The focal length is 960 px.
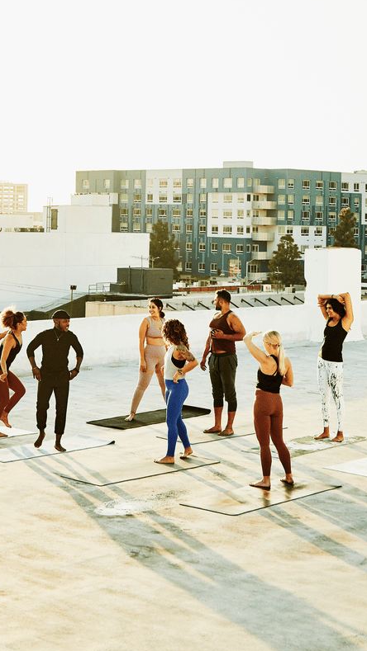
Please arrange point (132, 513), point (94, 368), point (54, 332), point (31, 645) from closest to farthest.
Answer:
point (31, 645), point (132, 513), point (54, 332), point (94, 368)

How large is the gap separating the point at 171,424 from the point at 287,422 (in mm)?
3246

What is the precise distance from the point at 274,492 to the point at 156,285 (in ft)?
228

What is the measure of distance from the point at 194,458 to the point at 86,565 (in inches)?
145

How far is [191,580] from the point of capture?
666 cm

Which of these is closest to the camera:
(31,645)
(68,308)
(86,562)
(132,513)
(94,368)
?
(31,645)

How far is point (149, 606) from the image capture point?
20.3 feet

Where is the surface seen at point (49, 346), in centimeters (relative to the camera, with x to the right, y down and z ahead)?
(-142, 23, 1023)

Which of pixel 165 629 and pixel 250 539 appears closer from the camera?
pixel 165 629

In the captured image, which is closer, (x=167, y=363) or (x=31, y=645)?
(x=31, y=645)

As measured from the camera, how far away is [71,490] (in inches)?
361

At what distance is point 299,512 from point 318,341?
47.8ft

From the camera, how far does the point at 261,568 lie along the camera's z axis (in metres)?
6.96

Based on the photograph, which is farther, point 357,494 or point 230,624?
point 357,494

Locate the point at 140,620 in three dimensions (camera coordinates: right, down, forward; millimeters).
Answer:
(-263, 1809, 5949)

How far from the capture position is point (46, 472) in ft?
32.4

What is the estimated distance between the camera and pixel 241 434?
474 inches

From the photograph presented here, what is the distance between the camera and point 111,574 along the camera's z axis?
678 centimetres

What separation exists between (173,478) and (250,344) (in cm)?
188

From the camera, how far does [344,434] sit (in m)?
12.0

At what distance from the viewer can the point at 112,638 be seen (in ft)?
18.6

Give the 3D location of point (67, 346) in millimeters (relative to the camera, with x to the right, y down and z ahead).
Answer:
(-1244, 231, 10340)

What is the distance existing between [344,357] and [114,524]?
12845 millimetres
